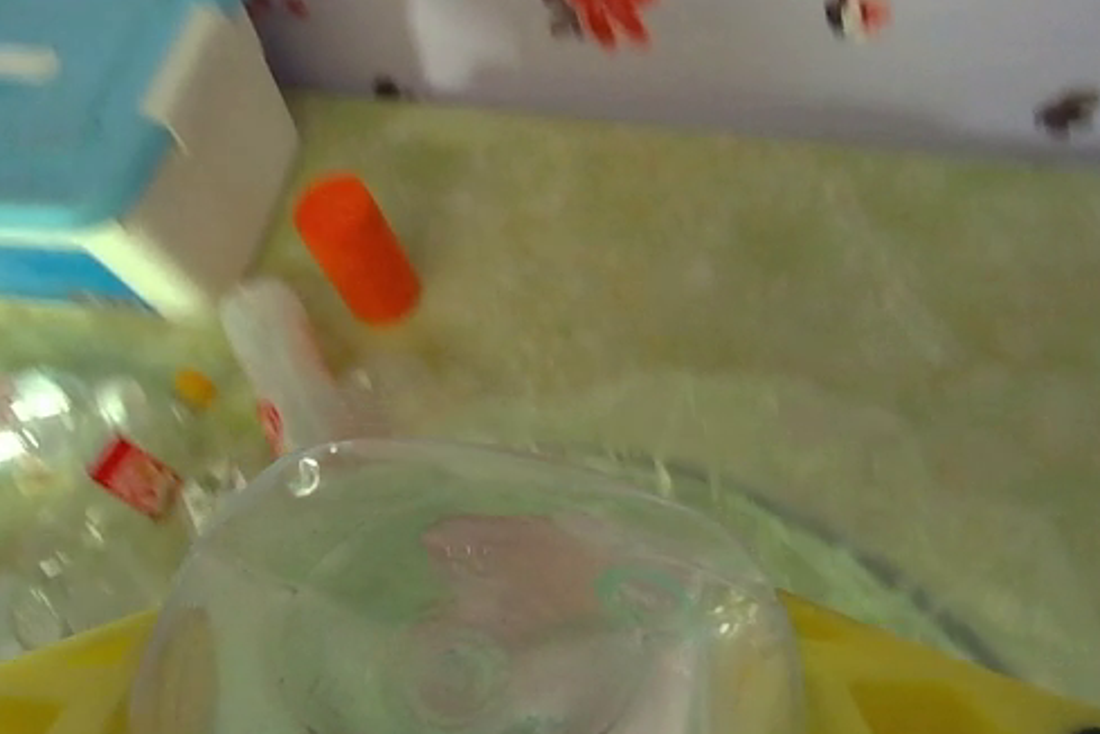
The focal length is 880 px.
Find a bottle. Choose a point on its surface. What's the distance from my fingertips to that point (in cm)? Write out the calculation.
Where the fingertips would meet: at (450, 644), depth: about 9.3 cm
Bottle: at (473, 638), depth: about 9.3 cm
Forward = object depth - fingertip depth = 9.3 - 9.3 = 0.0 cm
Right of the fingertips: about 0.2 cm
Down from the fingertips: about -0.1 cm
Straight-line distance = sqrt(forward^2 + right^2 + down^2) = sqrt(0.0^2 + 0.2^2 + (-0.1)^2) = 0.2 cm
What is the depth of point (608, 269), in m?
0.59
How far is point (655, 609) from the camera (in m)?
0.09
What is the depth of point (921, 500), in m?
0.46
